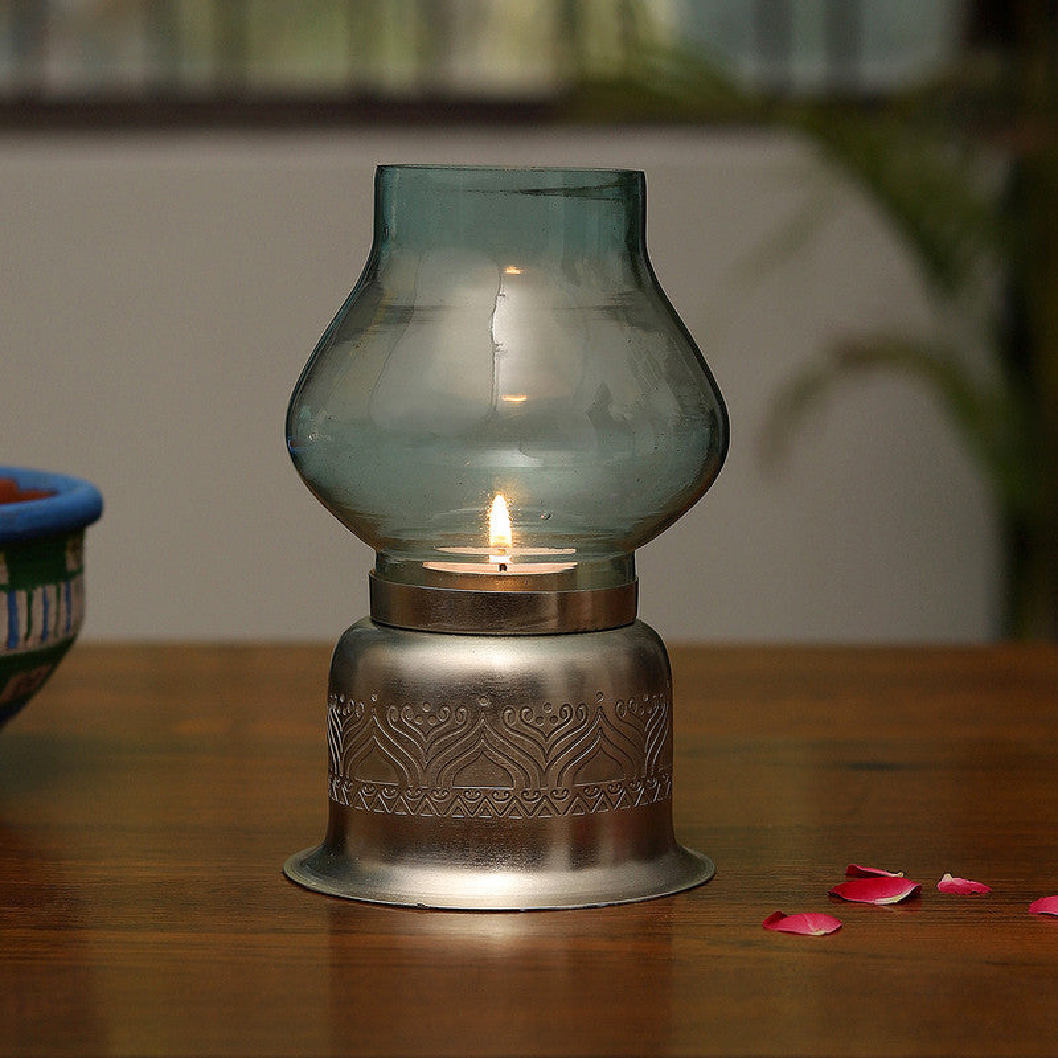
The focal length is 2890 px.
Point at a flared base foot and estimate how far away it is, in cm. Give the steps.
Location: (497, 885)
Endpoints: (283, 869), (704, 881)
Span in the image = sqrt((704 - 283)^2 + (881 - 869)^2) = 421 px
Actual span ≈ 9.8 cm
Distance = focal length * actual span / span in the image = 2890 * 9.8 / 421 = 67.3 cm
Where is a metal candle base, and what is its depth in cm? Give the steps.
Location: (499, 770)
Endpoints: (332, 770), (669, 774)
Span in the image = sqrt((669 - 332)^2 + (774 - 770)^2) = 337 px
Actual span ≈ 7.8 cm
Distance = focal length * actual span / span in the image = 2890 * 7.8 / 337 = 66.9 cm
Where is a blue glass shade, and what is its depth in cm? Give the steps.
Location: (505, 376)
Endpoints: (505, 550), (509, 169)
Span in the image = sqrt((509 - 505)^2 + (550 - 169)^2) = 381 px
Actual span ≈ 9.1 cm
Distance = focal length * actual span / span in the image = 2890 * 9.1 / 381 = 69.0 cm
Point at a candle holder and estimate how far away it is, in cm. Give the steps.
Location: (501, 546)
Endpoints: (496, 906), (512, 171)
Span in the image = sqrt((512 - 496)^2 + (906 - 171)^2) = 735 px
Actual span ≈ 17.4 cm
Distance = focal length * actual span / span in the image = 2890 * 17.4 / 735 = 68.4 cm
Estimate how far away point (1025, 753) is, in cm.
82.7
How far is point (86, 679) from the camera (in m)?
0.943
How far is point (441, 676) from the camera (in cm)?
66.9
